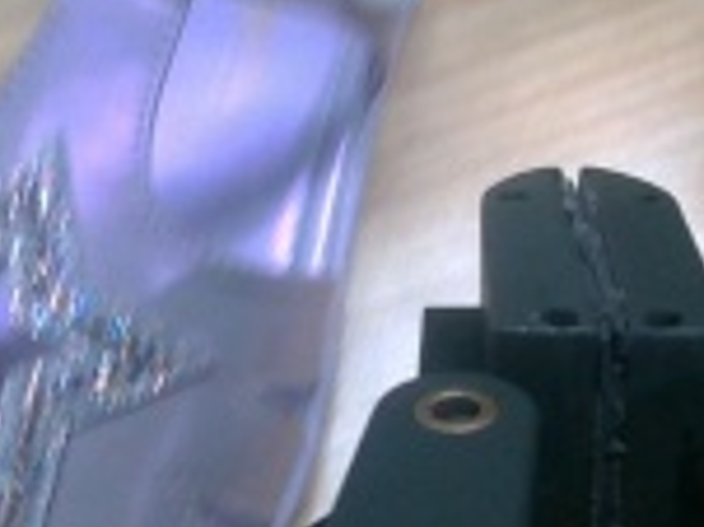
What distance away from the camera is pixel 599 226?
0.098 m

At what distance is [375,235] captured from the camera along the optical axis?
0.622 ft

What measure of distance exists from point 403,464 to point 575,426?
0.019 metres

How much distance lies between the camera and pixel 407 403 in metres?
0.077

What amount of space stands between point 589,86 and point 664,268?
127mm

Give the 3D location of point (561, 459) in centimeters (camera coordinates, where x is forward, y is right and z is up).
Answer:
(8.1, 1.7, -1.6)

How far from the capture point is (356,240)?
189mm

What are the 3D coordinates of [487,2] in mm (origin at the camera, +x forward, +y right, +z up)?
(218, 30, 57)

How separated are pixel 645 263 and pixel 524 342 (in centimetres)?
1.7

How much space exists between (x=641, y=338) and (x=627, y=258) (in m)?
0.014

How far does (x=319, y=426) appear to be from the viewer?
0.555 ft

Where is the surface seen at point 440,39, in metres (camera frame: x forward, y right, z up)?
(0.213, 0.019, 0.047)

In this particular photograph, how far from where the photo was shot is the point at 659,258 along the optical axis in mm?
91

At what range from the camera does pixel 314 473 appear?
16.9 cm

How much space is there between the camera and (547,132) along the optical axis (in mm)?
202

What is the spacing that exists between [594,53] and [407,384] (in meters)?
0.152

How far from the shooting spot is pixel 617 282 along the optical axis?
0.087 m
